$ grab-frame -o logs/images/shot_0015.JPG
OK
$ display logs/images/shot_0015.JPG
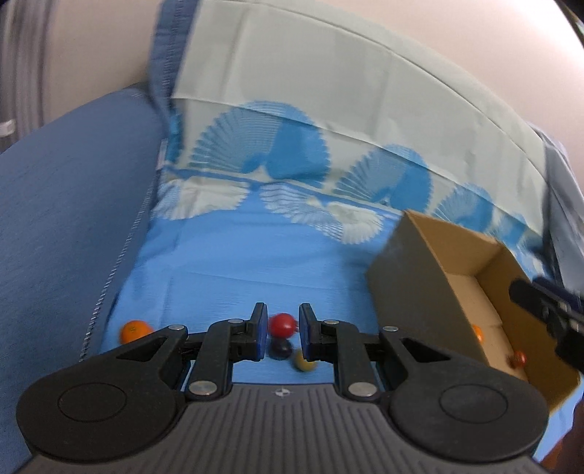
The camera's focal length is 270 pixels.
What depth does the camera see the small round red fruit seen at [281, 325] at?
Looks like 30.1 centimeters.

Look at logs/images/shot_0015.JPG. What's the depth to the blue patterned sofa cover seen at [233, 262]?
Roughly 37.8 centimeters.

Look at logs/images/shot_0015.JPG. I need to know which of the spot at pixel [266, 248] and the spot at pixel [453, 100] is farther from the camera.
The spot at pixel [453, 100] is the farther one.

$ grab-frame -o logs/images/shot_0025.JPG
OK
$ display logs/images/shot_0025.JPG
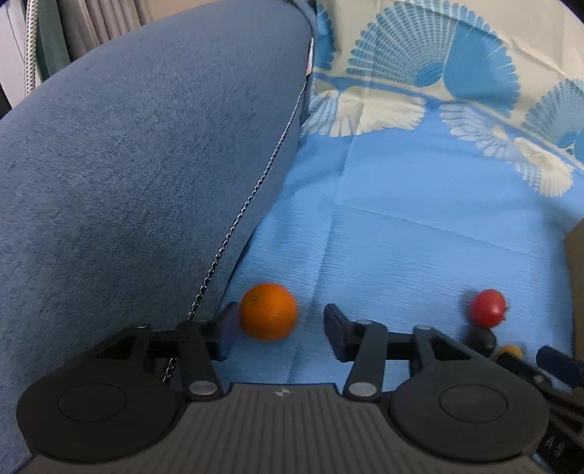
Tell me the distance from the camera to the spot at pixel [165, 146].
Its depth is about 11.5 centimeters.

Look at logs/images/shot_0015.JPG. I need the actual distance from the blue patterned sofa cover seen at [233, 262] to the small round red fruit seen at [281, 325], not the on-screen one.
It's about 12.3 centimeters.

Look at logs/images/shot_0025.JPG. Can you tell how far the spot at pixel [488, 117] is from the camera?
The spot at pixel [488, 117] sits about 30.2 centimeters away.

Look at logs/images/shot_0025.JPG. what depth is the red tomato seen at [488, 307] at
Somewhere near 15.7 centimeters.

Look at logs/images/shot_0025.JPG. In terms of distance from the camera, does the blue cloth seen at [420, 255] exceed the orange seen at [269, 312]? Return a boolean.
True

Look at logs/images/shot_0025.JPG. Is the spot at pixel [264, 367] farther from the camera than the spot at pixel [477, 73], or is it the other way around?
It's the spot at pixel [477, 73].

